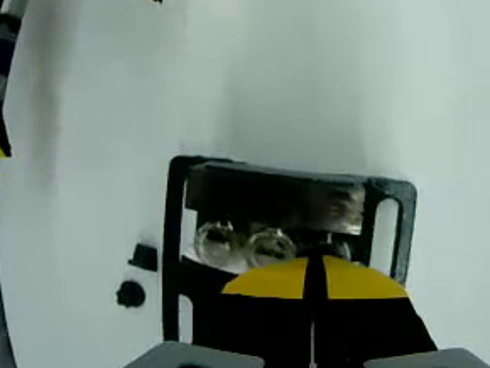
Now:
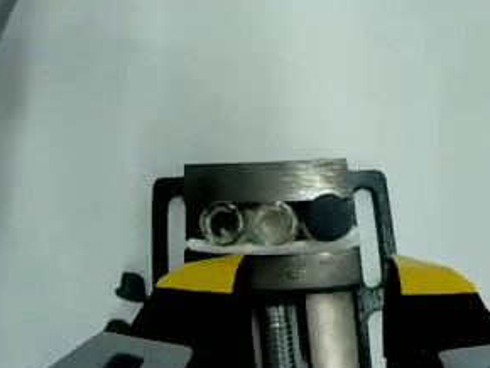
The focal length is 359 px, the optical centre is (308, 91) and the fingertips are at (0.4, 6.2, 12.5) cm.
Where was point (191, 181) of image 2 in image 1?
[197, 194]
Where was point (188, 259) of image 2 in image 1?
[184, 262]
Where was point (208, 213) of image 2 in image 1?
[205, 230]
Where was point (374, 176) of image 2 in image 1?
[404, 188]
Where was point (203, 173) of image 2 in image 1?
[213, 184]
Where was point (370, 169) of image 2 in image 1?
[402, 180]
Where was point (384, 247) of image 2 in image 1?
[397, 262]
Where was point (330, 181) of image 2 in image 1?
[335, 214]
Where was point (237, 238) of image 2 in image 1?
[227, 258]
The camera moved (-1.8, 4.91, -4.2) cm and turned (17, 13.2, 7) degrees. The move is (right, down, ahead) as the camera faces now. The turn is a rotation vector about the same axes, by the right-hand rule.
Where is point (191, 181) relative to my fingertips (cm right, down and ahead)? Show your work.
In image 1: (197, 194)
Lens distortion: small
With the camera's turn undone = (197, 194) rotated by (-17, -13.2, -7) degrees = (95, 369)
Disparity in y = 369 - 181 = 188 px
Pixels from centre = 369 - 91 = 278 px
Depth = (focal length * move down - pixels from centre * move ahead) / disparity = (359 * 4.91 - 278 * (-4.2)) / 188 = (1762.69 - (-1167.6)) / 188 = 2930.29 / 188 = 15.6 cm
Right of the camera: about -5.4 cm
Down from the camera: about 4.2 cm
From the fingertips = (right, down, depth) - fingertips = (-5.4, 4.2, 15.6) - (0.4, 6.2, 12.5) = (-5.8, -2.0, 3.1) cm
Between the fingers? no
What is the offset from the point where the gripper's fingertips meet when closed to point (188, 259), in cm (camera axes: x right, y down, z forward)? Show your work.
In image 1: (184, 262)
Lens distortion: significant, but it mostly cancels in the depth
With the camera's turn undone = (184, 262) rotated by (-17, -13.2, -7) degrees = (73, 485)
Disparity in y = 485 - 259 = 226 px
Pixels from centre = 485 - 91 = 394 px
Depth = (focal length * move down - pixels from centre * move ahead) / disparity = (359 * 4.91 - 394 * (-4.2)) / 226 = (1762.69 - (-1654.8)) / 226 = 3417.49 / 226 = 15.1 cm
Right of the camera: about -5.8 cm
Down from the camera: about 8.0 cm
From the fingertips = (right, down, depth) - fingertips = (-5.8, 8.0, 15.1) - (0.4, 6.2, 12.5) = (-6.2, 1.8, 2.6) cm
Between the fingers? no
